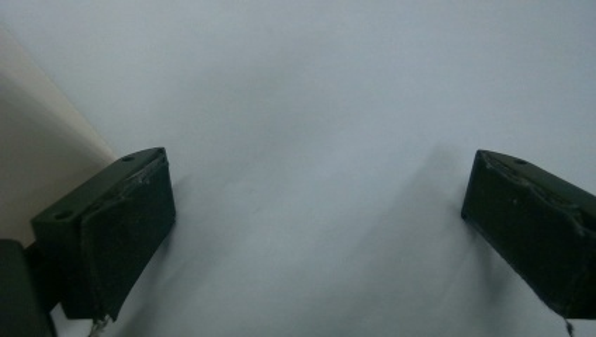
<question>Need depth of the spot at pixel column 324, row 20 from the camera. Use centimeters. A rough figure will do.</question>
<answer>roughly 13cm</answer>
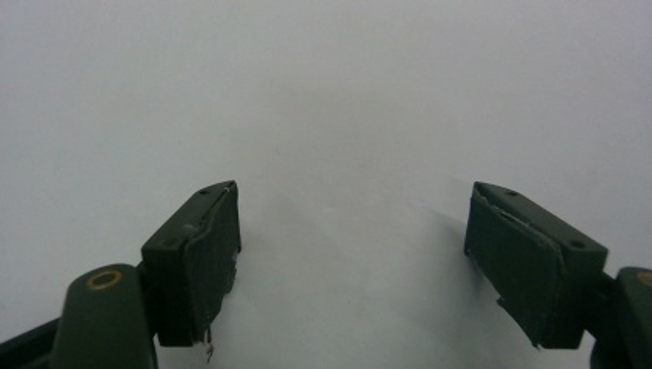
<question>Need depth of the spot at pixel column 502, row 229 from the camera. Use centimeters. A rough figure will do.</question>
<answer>roughly 9cm</answer>
